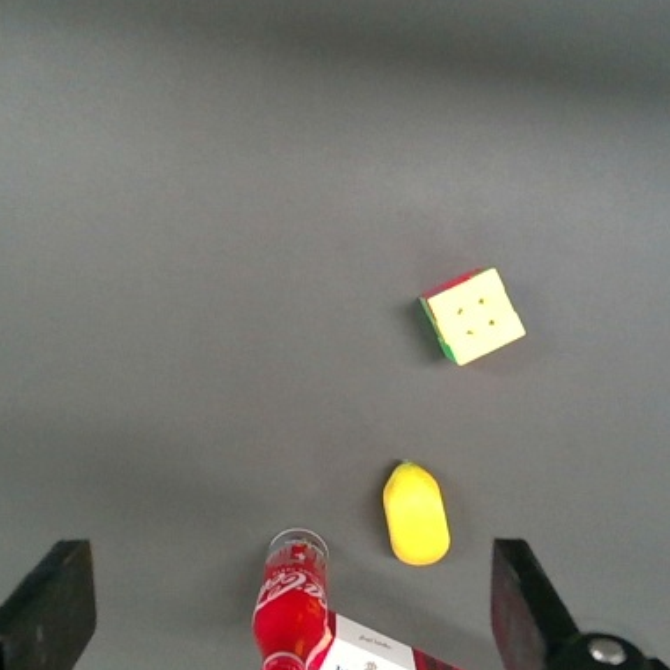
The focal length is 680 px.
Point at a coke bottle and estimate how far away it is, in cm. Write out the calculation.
Position in the image: (291, 612)
Opposite edges: (253, 623), (325, 621)
Size in pixels = √((325 − 253)² + (623 − 621)²) = 72 px
True size ≈ 4.9 cm
Depth = focal length × true size ÷ size in pixels = 680 × 4.9 ÷ 72 = 46.3 cm
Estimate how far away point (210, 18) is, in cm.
54.6
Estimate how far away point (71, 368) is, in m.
0.566
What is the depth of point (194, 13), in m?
0.546
